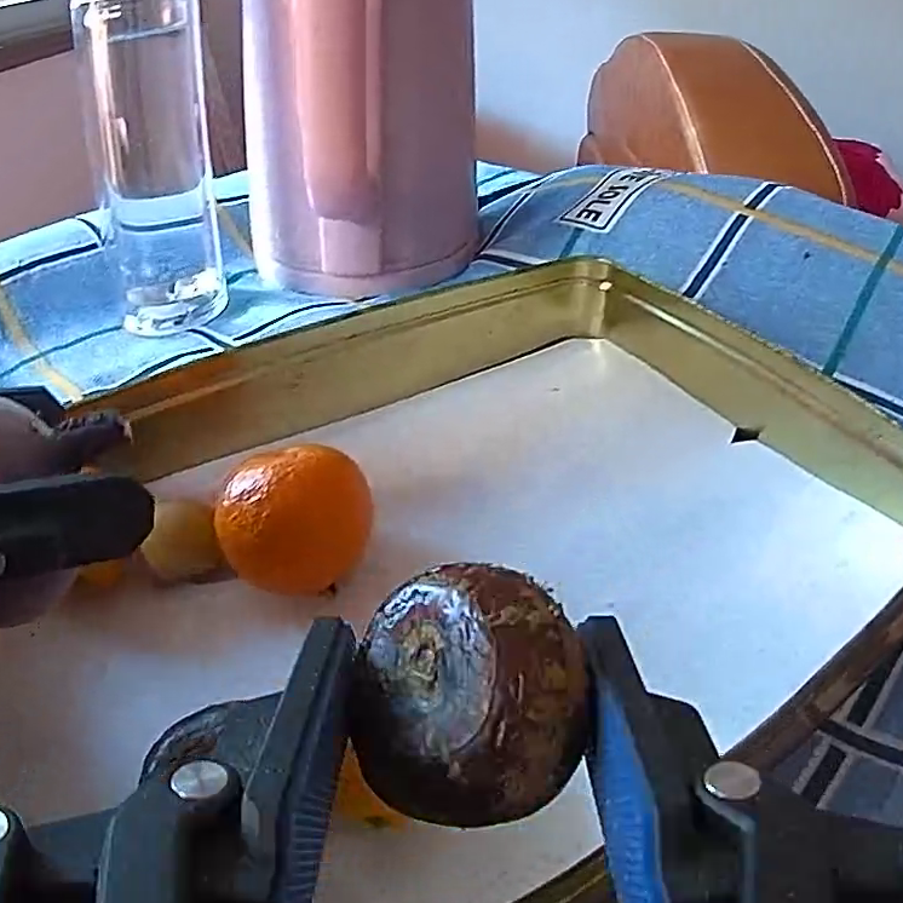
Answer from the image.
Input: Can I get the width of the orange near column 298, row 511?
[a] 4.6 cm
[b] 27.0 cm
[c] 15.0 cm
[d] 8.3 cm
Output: [a] 4.6 cm
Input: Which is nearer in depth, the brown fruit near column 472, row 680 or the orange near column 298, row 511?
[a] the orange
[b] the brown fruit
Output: [b] the brown fruit
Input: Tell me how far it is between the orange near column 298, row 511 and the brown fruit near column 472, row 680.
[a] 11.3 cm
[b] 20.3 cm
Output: [a] 11.3 cm
